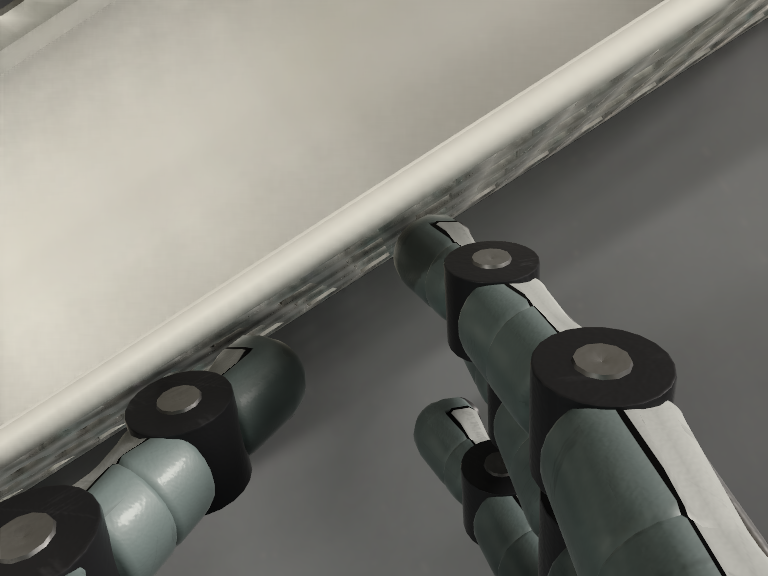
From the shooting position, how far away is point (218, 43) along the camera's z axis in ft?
0.582

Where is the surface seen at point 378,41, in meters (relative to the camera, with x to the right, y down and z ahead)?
(-0.001, -0.063, 0.173)

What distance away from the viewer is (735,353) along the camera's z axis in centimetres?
15.8

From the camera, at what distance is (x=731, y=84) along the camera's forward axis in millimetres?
165

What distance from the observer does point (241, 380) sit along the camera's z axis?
0.109m

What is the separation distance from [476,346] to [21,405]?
0.135 metres

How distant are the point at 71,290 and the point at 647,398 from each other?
0.151 m

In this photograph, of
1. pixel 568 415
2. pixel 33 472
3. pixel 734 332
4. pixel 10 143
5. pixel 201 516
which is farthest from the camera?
pixel 10 143

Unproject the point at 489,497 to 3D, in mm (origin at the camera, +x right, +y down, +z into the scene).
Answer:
(17, 34, 110)

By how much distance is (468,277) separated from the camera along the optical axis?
9.2cm

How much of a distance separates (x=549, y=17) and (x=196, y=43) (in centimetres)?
9.1

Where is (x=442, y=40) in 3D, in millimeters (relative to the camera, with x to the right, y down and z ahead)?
(15, -63, 172)

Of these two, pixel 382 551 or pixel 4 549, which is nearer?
pixel 4 549

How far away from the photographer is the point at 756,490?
0.154 m

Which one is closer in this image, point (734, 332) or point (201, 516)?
point (201, 516)

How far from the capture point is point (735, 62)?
166mm

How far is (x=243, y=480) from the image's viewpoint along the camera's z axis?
0.354ft

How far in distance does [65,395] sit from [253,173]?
10.2 cm

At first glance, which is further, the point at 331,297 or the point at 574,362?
the point at 331,297

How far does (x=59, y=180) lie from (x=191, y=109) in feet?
0.129

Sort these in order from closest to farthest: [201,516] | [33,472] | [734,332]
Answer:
[201,516]
[33,472]
[734,332]

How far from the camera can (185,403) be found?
0.102 m

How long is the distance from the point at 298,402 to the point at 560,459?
0.204 feet
